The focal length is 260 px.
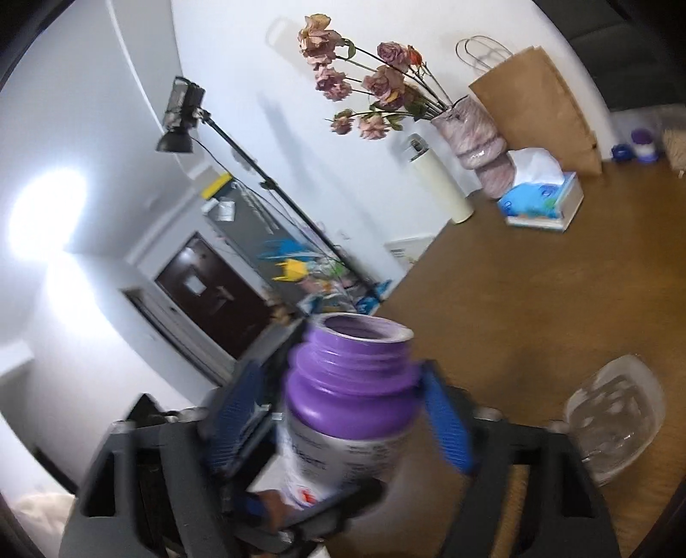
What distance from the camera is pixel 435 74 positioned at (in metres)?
0.43

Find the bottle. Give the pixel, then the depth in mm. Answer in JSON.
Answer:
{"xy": [351, 386], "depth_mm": 91}

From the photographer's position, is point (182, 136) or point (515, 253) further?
point (182, 136)

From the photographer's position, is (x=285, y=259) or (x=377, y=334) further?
(x=285, y=259)

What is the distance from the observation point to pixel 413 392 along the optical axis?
10.0cm

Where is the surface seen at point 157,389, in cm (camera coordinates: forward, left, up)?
(207.2, 184.2, -99.0)

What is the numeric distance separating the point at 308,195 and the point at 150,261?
3283 millimetres

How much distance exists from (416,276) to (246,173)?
83.74 inches

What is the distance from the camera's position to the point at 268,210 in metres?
2.61

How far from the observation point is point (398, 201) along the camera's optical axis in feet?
3.36

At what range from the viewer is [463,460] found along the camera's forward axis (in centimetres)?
6.1

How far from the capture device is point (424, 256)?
0.59 m

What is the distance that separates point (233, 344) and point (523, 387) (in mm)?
4415

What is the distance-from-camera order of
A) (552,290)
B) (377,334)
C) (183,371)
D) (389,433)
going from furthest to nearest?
(183,371), (552,290), (377,334), (389,433)

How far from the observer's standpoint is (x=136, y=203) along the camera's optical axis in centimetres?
245.9

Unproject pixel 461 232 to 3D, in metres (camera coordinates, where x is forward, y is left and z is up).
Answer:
(0.538, -0.275, 0.132)

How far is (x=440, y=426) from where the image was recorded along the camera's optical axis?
8.0cm

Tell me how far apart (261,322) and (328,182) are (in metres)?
3.32

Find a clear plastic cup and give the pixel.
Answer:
(613, 421)
